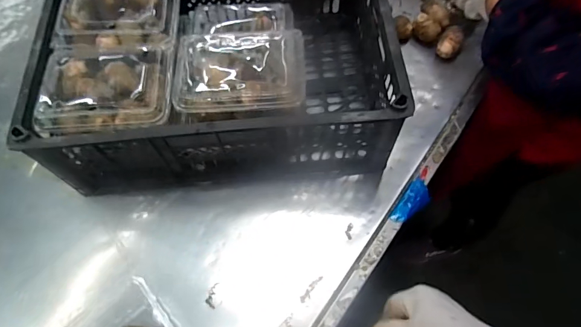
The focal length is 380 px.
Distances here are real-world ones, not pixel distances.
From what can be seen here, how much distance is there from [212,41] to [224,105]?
9.7 cm

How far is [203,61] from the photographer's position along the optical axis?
50.2cm

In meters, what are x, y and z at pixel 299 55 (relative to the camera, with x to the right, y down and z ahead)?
(0.013, -0.146, 0.517)

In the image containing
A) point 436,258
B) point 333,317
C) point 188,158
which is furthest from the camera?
point 436,258

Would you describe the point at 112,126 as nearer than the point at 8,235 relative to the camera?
Yes

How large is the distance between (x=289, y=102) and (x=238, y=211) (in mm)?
195

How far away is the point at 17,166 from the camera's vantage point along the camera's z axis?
2.032ft

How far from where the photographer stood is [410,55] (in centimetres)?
69.0

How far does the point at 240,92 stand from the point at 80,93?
20.9 centimetres

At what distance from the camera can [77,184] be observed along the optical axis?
1.884ft

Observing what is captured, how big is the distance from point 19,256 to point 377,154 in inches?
21.44

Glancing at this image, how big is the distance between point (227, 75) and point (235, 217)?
0.21 m

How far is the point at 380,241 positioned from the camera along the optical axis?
52.9cm

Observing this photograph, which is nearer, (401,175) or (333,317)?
(333,317)

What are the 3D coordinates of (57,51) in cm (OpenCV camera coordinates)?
(-32.5, -15.6, 53.5)

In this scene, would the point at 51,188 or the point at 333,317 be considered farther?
the point at 51,188

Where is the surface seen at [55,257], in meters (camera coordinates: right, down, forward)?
(-0.340, 0.137, 0.554)

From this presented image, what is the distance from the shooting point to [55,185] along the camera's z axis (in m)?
0.60

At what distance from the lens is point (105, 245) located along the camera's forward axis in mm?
559

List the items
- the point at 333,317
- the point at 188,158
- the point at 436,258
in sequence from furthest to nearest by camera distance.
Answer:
the point at 436,258 > the point at 188,158 > the point at 333,317

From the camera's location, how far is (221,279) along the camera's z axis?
0.54 meters

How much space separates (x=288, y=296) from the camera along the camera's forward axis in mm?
526

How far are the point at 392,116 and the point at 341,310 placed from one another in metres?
0.25
